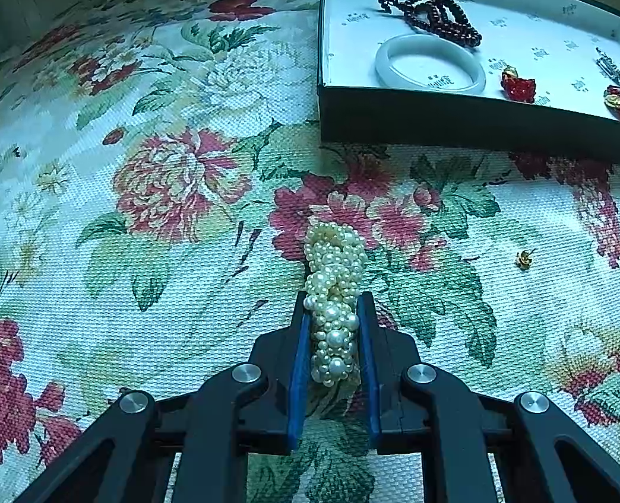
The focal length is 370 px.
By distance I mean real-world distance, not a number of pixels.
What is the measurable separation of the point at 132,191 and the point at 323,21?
0.140m

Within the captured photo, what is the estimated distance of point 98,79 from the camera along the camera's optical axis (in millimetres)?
214

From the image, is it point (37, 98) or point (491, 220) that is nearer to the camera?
point (491, 220)

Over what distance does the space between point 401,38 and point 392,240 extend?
0.142 m

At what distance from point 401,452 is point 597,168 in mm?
203

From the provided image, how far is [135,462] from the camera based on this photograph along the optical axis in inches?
2.10

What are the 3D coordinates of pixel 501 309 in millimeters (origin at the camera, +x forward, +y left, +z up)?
(134, -77, -26)

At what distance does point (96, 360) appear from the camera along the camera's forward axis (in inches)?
5.08

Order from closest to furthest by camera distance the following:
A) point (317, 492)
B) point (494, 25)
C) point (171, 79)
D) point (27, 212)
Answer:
point (317, 492) → point (27, 212) → point (171, 79) → point (494, 25)

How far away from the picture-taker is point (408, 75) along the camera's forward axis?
0.197 meters

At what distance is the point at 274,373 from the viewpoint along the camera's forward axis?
8.3 centimetres

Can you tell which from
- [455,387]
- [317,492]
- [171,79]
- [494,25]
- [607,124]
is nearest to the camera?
[455,387]

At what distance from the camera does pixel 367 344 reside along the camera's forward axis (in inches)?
3.61

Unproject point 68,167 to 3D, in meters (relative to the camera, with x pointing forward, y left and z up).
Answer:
(0.176, 0.142, 0.044)

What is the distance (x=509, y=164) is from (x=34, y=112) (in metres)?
0.322

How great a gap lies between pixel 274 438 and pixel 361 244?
0.095 m

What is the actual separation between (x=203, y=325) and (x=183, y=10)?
0.312m

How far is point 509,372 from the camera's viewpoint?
0.123m

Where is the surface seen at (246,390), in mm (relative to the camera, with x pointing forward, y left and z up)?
(74, 14, -30)

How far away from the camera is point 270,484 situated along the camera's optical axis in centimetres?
11.0

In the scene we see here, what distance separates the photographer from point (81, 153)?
180 millimetres

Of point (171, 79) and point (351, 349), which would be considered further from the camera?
point (171, 79)

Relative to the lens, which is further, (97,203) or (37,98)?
(37,98)
